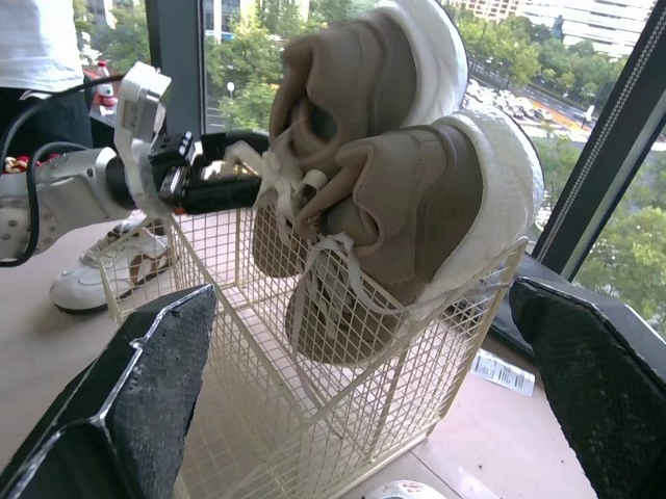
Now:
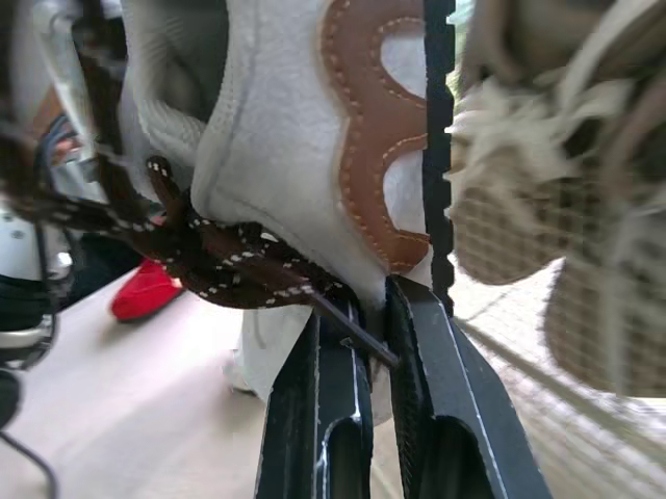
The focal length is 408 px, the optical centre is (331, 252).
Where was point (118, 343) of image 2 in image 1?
out of view
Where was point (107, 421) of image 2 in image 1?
out of view
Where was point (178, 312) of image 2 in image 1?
hidden
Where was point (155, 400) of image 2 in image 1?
out of view
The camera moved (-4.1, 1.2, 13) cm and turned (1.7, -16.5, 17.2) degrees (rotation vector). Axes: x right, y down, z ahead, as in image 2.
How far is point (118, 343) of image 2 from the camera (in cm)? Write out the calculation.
Match in image 1: out of view, so can't triangulate
Estimated depth ≈ 47.2 cm
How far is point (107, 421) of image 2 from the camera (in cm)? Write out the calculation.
Match in image 1: out of view, so can't triangulate
Estimated depth ≈ 37.2 cm
